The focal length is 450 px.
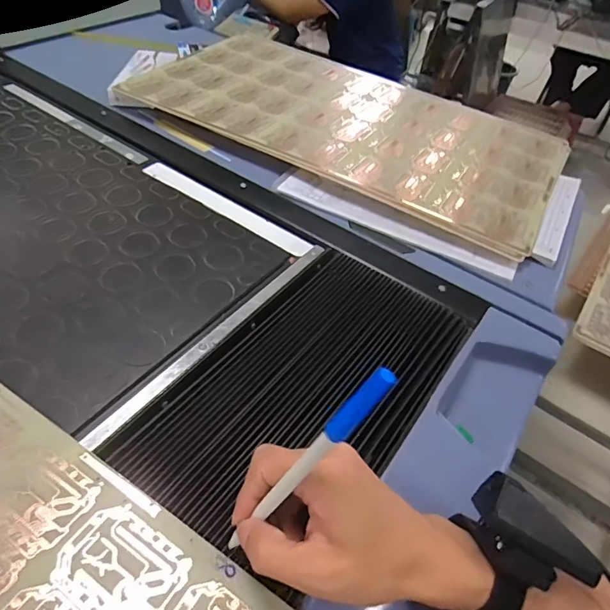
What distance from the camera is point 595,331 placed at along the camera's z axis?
627 mm

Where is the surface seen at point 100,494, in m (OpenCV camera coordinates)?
(-0.140, 0.129, 0.307)

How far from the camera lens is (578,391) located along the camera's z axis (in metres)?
0.660

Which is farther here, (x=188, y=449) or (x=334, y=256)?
(x=334, y=256)

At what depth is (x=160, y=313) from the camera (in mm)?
423

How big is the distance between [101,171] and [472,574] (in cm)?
56.9

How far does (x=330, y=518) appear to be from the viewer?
0.241 meters

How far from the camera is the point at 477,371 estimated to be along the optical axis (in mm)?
431

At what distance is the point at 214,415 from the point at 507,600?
0.765 feet

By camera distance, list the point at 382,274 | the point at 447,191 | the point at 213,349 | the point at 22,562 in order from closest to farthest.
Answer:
the point at 22,562, the point at 213,349, the point at 382,274, the point at 447,191

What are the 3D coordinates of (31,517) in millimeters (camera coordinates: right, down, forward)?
(-177, 137, 290)

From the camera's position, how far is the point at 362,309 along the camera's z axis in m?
0.456

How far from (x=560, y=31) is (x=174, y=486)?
2554 millimetres

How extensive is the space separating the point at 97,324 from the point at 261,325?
0.149 m

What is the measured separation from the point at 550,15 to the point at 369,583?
98.73 inches

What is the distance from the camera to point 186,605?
0.268m

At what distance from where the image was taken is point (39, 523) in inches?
11.33

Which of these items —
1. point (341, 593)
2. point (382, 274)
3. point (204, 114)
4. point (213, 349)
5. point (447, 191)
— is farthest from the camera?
point (204, 114)

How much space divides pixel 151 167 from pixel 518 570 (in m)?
0.564

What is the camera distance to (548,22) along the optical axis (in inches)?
80.19

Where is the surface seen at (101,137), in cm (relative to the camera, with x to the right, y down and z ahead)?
(-28.3, -23.4, 62.6)

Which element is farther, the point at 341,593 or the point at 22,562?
the point at 22,562

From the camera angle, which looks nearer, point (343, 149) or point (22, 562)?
point (22, 562)
